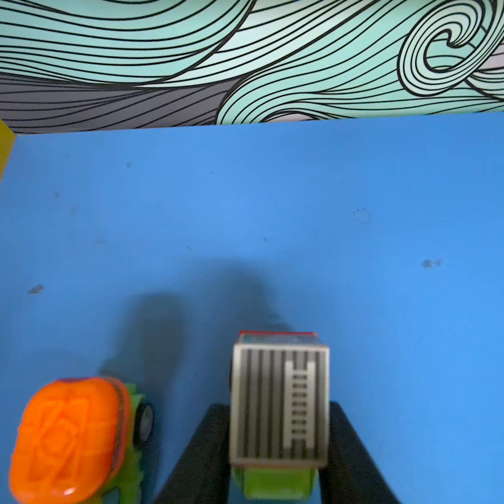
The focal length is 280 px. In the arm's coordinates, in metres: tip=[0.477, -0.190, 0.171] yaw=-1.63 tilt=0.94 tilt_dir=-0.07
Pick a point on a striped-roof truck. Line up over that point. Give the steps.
Striped-roof truck: pixel (279, 401)
Where the gripper would land: (273, 416)
Offset right in the picture ≈ 0.002 m
Offset up in the picture ≈ 0.003 m
Picture right, in the arm's axes = (cos(yaw), sin(yaw)) = (cos(-1.63), sin(-1.63)) = (-0.059, -0.998)
Picture up, in the arm's axes = (-sin(yaw), cos(yaw)) = (0.998, -0.059)
Move = offset right × picture right + offset up × picture up = 0.002 × (-0.059, -0.998) + 0.003 × (0.998, -0.059) = (0.003, -0.002) m
Goal = tip + move = (0.477, -0.190) + (0.003, -0.002) = (0.480, -0.192) m
Length of the move = √(0.003² + (-0.002)²) = 0.004 m
Already lined up (within 0.02 m)? 0.004 < 0.02, so yes
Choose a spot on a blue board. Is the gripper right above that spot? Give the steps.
Blue board: pixel (443, 218)
Where the gripper would land: (273, 416)
Offset right in the picture ≈ 0.089 m
Offset up in the picture ≈ 0.083 m
Picture right, in the arm's axes = (cos(yaw), sin(yaw)) = (cos(-1.63), sin(-1.63)) = (-0.059, -0.998)
Picture up, in the arm's axes = (-sin(yaw), cos(yaw)) = (0.998, -0.059)
Move = offset right × picture right + offset up × picture up = 0.089 × (-0.059, -0.998) + 0.083 × (0.998, -0.059) = (0.078, -0.094) m
Goal = tip + move = (0.477, -0.190) + (0.078, -0.094) = (0.555, -0.284) m
Length of the move = √(0.078² + (-0.094)²) = 0.122 m
Lined up (within 0.02 m)? 0.122 ≥ 0.02, so no
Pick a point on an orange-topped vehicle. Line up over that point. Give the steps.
Orange-topped vehicle: pixel (67, 436)
Where the gripper would land: (273, 416)
Offset right in the picture ≈ -0.055 m
Offset up in the picture ≈ -0.004 m
Picture right, in the arm's axes = (cos(yaw), sin(yaw)) = (cos(-1.63), sin(-1.63)) = (-0.059, -0.998)
Picture up, in the arm's axes = (-sin(yaw), cos(yaw)) = (0.998, -0.059)
Move = offset right × picture right + offset up × picture up = -0.055 × (-0.059, -0.998) + (-0.004) × (0.998, -0.059) = (-0.001, 0.055) m
Goal = tip + move = (0.477, -0.190) + (-0.001, 0.055) = (0.476, -0.135) m
Length of the move = √((-0.001)² + 0.055²) = 0.055 m
Already lined up (within 0.02 m)? 0.055 ≥ 0.02, so no
